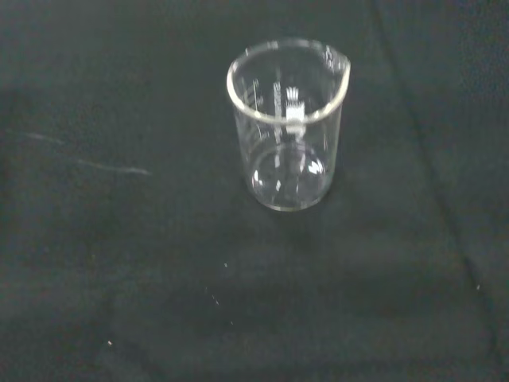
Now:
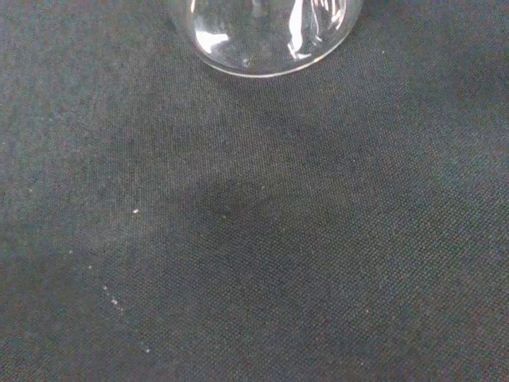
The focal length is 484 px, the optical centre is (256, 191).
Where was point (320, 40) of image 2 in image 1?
[315, 194]
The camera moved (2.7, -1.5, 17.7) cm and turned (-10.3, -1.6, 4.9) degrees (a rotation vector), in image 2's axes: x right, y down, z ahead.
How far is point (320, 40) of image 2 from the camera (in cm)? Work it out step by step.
In image 1: (315, 194)
Lens distortion: small
Corrected for the turn = (315, 194) rotated by (10.3, 1.6, -4.9) degrees = (326, 100)
Disparity in y = 100 - 40 = 60 px
Pixels from centre = 100 - 191 = -91 px
Depth = (focal length * move down - pixels from centre * move ahead) / disparity = (484 * (-1.5) - (-91) * 17.7) / 60 = (-726 - (-1610.7)) / 60 = 884.7 / 60 = 14.7 cm
